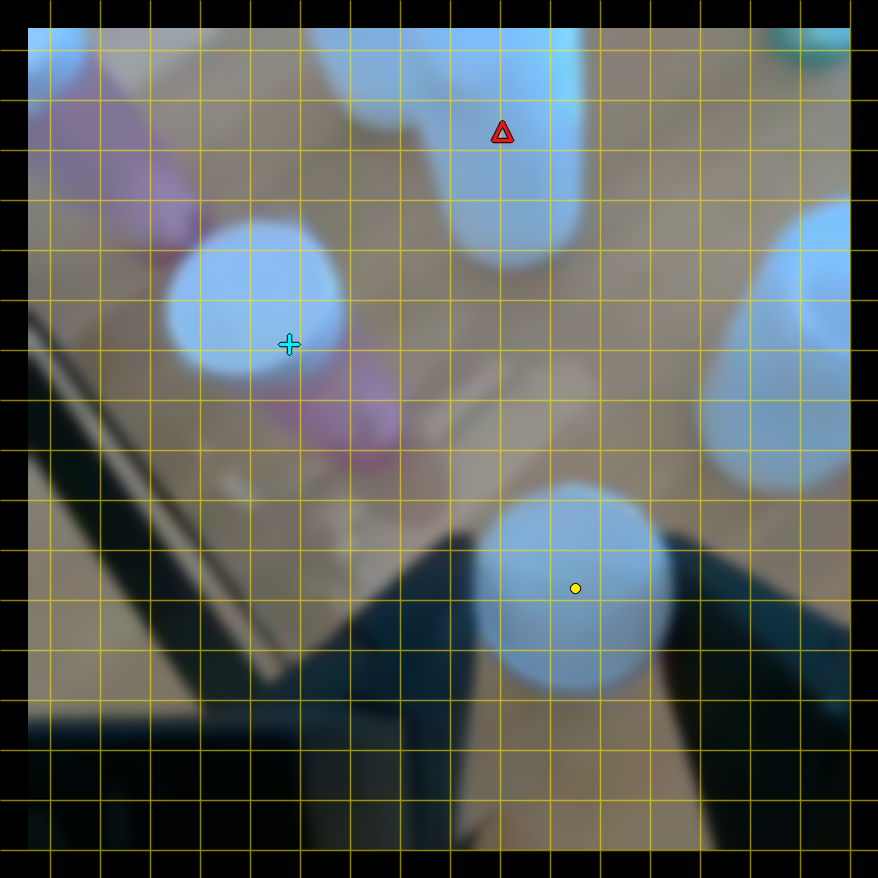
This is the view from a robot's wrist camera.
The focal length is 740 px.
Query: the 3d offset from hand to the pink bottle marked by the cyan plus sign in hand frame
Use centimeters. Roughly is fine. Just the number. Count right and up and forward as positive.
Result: [-4, 3, 1]
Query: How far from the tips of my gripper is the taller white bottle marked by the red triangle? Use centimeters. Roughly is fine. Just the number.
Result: 8
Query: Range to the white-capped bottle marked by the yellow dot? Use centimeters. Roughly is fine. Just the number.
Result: 10
